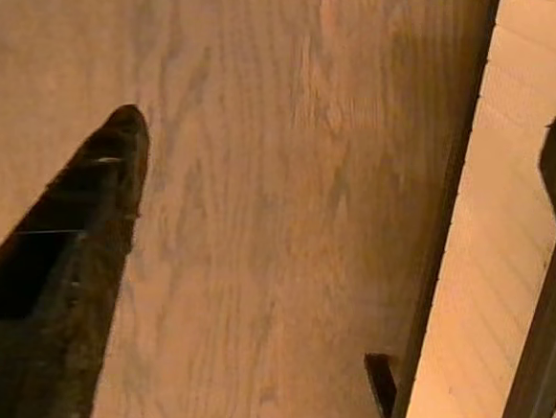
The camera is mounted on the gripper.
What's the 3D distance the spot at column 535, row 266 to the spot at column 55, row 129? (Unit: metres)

That's roughly 0.348 m.

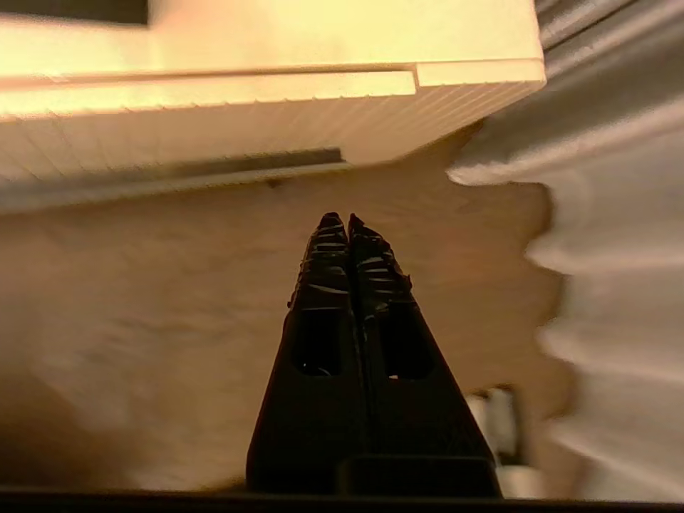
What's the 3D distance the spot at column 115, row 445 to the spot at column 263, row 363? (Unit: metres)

That's roughly 0.243 m.

